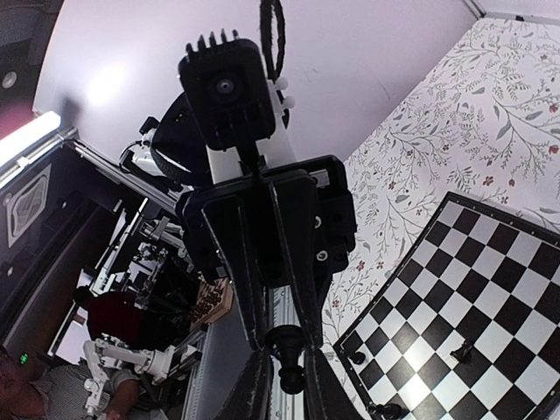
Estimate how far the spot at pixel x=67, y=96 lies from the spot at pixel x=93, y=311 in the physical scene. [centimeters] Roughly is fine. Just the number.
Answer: 238
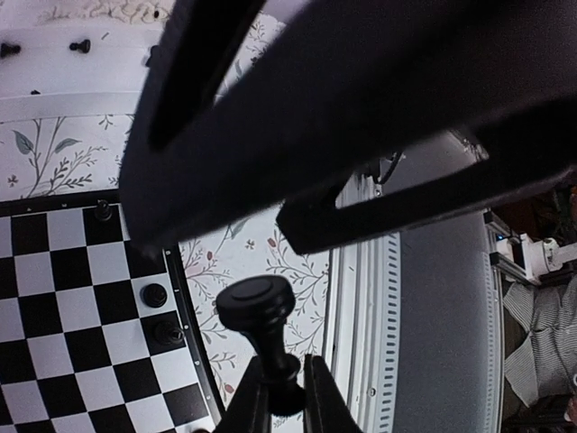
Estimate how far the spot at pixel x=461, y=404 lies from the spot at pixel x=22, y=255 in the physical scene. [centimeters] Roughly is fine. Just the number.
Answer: 64
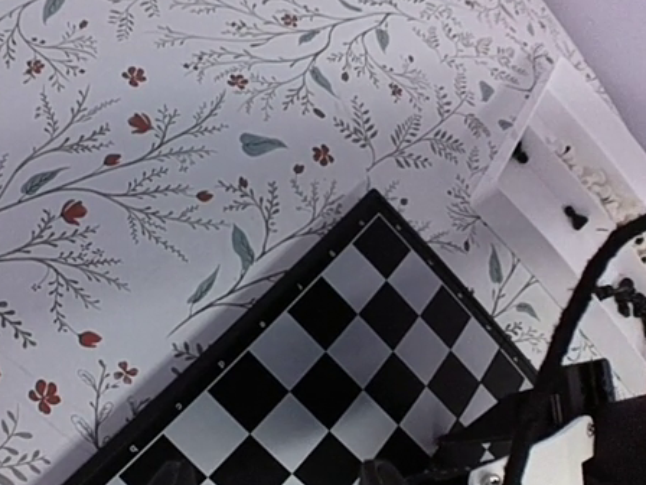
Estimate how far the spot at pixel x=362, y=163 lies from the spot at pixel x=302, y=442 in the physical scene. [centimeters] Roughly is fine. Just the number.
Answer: 20
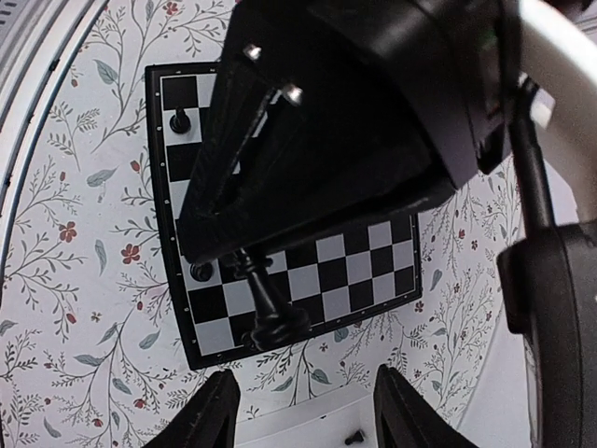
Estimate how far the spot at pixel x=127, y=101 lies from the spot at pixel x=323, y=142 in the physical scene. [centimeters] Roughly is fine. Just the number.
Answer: 26
